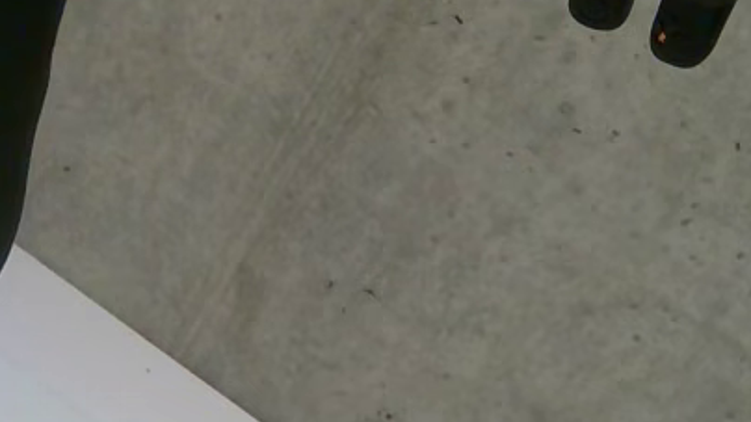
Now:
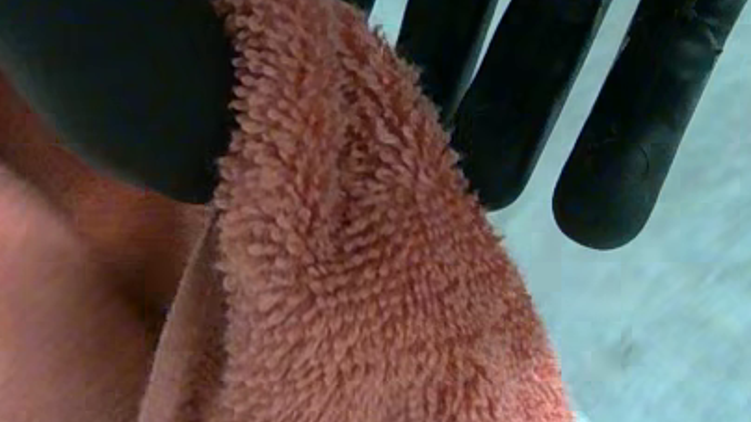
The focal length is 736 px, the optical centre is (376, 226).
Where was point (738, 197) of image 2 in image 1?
[447, 259]
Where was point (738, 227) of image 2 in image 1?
[453, 284]
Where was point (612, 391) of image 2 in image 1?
out of view
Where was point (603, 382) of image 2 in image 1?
out of view
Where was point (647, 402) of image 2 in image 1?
out of view
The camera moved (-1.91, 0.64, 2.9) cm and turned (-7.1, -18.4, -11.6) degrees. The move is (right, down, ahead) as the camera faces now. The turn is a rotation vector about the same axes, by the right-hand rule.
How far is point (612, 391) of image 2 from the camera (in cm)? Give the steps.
Same point in image 1: out of view, so can't triangulate
Estimated depth ≈ 65.0 cm
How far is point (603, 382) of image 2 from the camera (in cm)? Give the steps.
Same point in image 1: out of view, so can't triangulate
Estimated depth ≈ 65.5 cm
